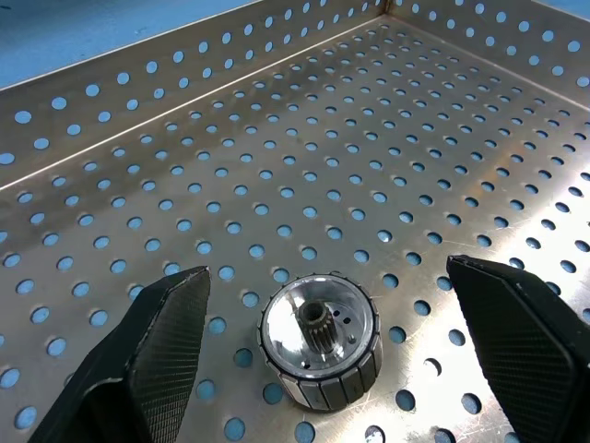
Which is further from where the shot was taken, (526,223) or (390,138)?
(390,138)

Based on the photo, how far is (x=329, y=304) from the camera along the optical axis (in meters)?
0.14

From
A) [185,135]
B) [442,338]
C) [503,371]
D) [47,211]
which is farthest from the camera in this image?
[185,135]

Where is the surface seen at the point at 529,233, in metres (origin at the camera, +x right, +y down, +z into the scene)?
(0.121, 0.004, 0.186)

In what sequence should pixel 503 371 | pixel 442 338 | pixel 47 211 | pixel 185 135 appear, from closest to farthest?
pixel 503 371 → pixel 442 338 → pixel 47 211 → pixel 185 135

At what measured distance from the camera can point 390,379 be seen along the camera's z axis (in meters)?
0.14

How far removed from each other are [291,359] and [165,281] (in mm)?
60

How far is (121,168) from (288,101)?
117 mm

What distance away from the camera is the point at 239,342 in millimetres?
148

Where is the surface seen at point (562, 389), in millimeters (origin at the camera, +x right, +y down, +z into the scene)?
(45, 27, 60)

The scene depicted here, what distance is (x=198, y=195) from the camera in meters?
0.20

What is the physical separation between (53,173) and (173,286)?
0.556 feet

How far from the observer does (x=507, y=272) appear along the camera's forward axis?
81mm

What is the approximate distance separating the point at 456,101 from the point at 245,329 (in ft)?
0.70

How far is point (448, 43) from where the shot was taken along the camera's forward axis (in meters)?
0.29

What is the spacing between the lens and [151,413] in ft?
0.21

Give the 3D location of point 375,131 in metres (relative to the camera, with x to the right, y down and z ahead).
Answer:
(0.051, -0.060, 0.232)

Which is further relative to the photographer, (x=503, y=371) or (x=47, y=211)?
(x=47, y=211)

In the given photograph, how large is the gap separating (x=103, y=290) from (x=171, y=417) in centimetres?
10.8

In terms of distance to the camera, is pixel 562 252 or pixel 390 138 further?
pixel 390 138

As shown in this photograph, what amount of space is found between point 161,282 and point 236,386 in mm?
71

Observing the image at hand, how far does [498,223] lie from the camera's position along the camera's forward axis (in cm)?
19.1

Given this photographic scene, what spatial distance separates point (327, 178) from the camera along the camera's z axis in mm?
207
